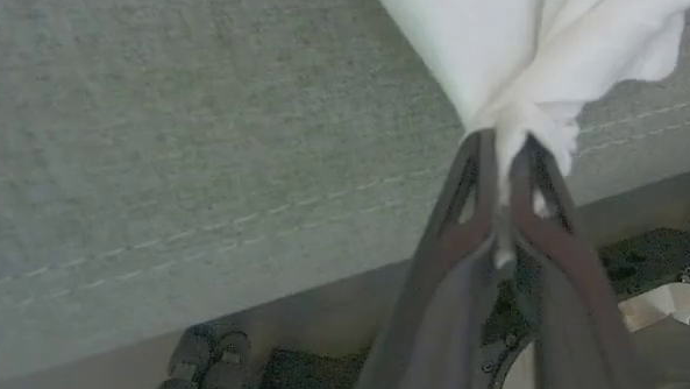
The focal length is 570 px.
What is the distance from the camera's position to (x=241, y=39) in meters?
0.115

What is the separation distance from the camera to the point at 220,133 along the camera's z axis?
0.408ft

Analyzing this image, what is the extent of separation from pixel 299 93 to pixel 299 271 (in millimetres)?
49

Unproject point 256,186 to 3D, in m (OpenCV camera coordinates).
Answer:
(-0.019, -0.002, 0.133)

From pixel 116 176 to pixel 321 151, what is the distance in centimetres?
4.0

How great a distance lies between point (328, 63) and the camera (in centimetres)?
12.1

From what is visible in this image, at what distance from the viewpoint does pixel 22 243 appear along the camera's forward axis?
0.130 metres

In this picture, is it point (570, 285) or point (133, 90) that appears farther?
point (133, 90)

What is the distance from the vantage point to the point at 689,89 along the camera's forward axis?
14.4 cm

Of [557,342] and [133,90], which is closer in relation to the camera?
[557,342]

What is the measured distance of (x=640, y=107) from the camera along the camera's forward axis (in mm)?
145

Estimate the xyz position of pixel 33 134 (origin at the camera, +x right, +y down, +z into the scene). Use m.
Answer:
(-0.056, -0.012, 0.117)

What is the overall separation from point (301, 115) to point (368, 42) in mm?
21

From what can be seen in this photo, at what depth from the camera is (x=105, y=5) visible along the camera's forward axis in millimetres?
109

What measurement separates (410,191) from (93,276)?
71mm

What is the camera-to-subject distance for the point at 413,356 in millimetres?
66

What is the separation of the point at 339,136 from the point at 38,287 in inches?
2.67

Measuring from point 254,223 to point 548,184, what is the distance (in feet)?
0.242

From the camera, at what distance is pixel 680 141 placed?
156mm

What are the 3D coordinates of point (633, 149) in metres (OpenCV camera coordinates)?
(0.085, -0.012, 0.155)
